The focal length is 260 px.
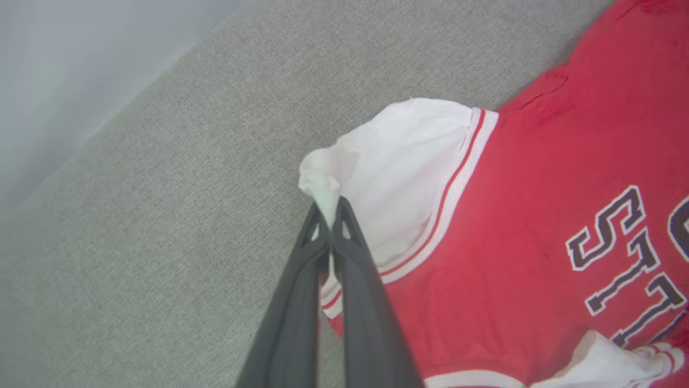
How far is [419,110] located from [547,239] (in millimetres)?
124

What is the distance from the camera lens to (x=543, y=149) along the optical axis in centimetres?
18.4

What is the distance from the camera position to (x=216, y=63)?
0.217 metres

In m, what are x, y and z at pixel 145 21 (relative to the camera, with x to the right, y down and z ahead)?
(-0.263, -0.213, 0.330)

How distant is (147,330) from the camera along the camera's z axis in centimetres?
18.1

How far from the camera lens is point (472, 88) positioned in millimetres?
197

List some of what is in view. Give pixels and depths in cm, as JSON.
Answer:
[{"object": "white sleeve", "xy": [398, 162], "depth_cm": 17.5}]

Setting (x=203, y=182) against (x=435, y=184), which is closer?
(x=435, y=184)

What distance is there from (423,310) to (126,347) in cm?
21.3

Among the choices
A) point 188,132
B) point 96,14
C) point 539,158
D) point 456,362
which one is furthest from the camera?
point 96,14

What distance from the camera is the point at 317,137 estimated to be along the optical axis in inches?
7.72

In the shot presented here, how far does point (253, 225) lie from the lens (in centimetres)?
18.9

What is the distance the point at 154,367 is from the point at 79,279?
9.1 centimetres

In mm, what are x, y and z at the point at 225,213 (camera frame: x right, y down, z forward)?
(-88, 21, 192)

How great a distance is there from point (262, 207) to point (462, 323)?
15.5 cm

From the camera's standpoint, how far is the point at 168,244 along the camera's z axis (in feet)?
0.625

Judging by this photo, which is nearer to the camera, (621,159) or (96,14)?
(621,159)

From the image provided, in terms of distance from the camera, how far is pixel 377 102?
198 mm
